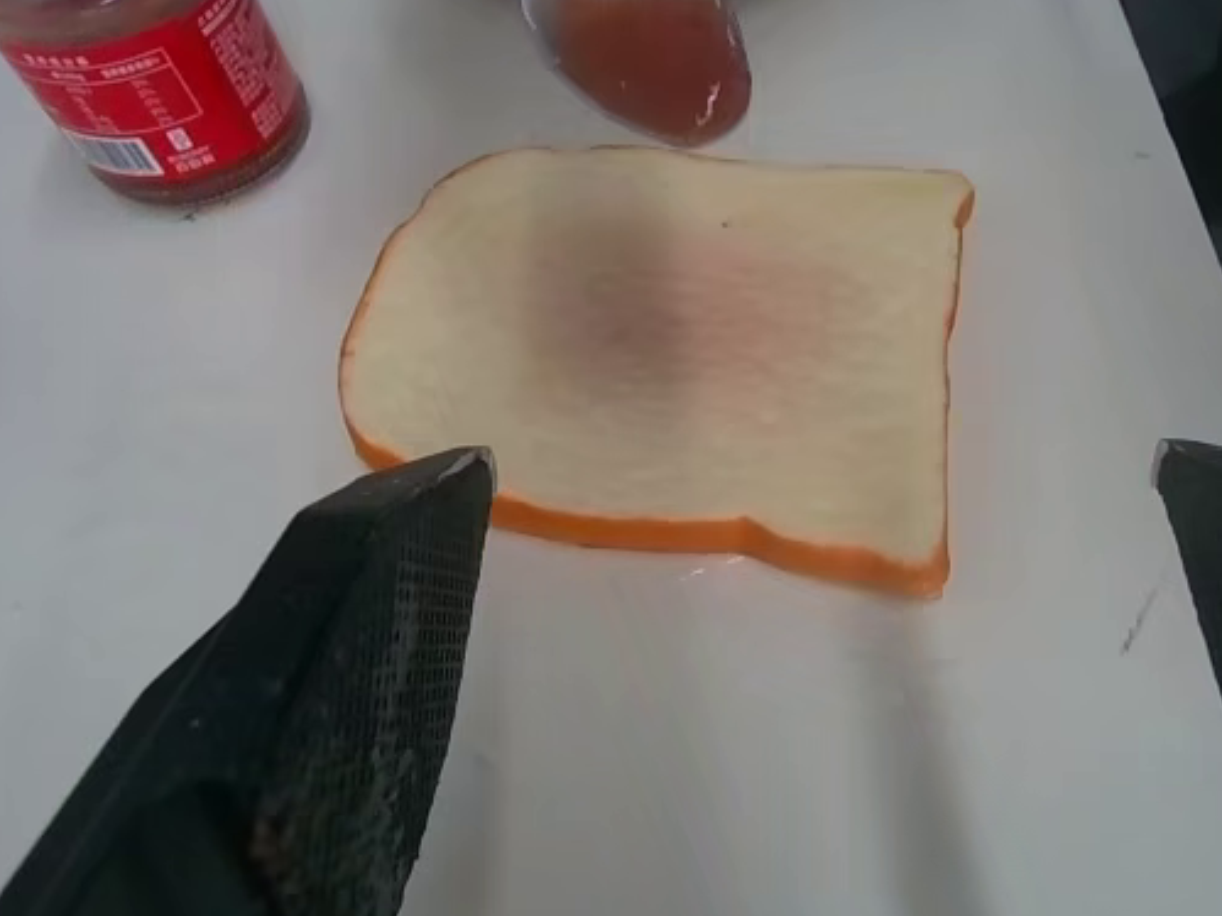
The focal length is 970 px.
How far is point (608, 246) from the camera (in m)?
0.23
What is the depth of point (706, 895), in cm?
16.4
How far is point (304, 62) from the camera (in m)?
0.28
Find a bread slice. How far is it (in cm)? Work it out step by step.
Location: (689, 346)
Opposite edges: (345, 337), (946, 385)
Span in pixels = √((946 − 345)² + (385 − 337)²) = 603 px
Physical span ≈ 13.1 cm
Depth = focal length × physical span ÷ span in pixels = 970 × 13.1 ÷ 603 = 21.1 cm
